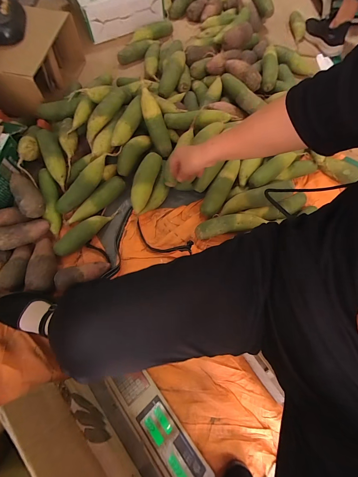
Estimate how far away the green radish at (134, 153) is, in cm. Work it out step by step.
Endpoints: (147, 135), (118, 174)
Physical size ≈ 15.3 cm
Size in the image = sqrt((147 - 118)^2 + (174 - 135)^2) = 49 px
Focal length ≈ 240 px
Distance from the camera = focal length * physical size / size in the image = 240 * 15.3 / 49 = 74.9 cm
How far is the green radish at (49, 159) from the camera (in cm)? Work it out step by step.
Endpoints: (40, 128), (64, 191)
Physical size ≈ 20.8 cm
Size in the image = sqrt((64 - 40)^2 + (191 - 128)^2) = 67 px
Distance from the camera = focal length * physical size / size in the image = 240 * 20.8 / 67 = 74.5 cm
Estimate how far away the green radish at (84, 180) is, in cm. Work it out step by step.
Endpoints: (107, 155), (61, 213)
Physical size ≈ 22.1 cm
Size in the image = sqrt((107 - 61)^2 + (213 - 155)^2) = 74 px
Distance from the camera = focal length * physical size / size in the image = 240 * 22.1 / 74 = 71.7 cm
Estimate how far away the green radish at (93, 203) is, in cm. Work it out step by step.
Endpoints: (70, 224), (120, 177)
Physical size ≈ 21.0 cm
Size in the image = sqrt((120 - 70)^2 + (224 - 177)^2) = 69 px
Distance from the camera = focal length * physical size / size in the image = 240 * 21.0 / 69 = 73.0 cm
